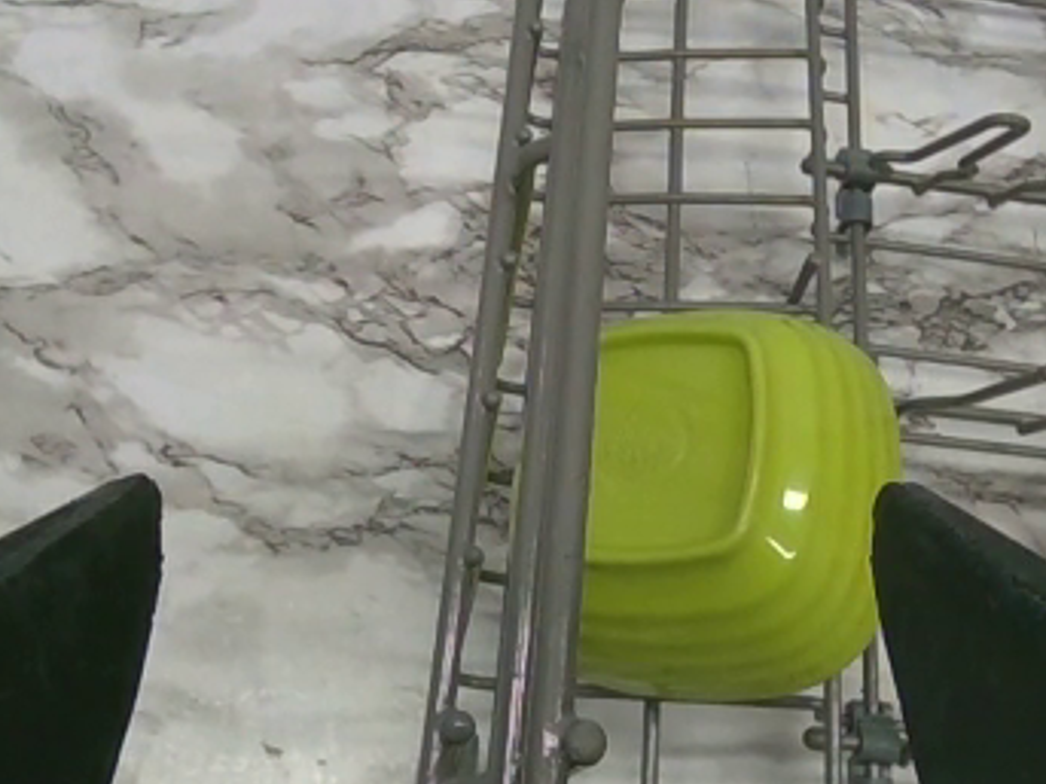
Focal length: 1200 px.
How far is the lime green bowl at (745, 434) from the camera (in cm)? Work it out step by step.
Actual size ≈ 9.3 cm
Opposite edges: (728, 701), (756, 315)
Apparent size = √((756 - 728)² + (701 - 315)²) = 387 px
Distance from the camera = focal length · actual size / apparent size = 1200 · 9.3 / 387 = 28.8 cm
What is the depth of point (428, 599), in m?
0.36
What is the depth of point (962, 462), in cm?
40.6
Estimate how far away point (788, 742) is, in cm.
35.7
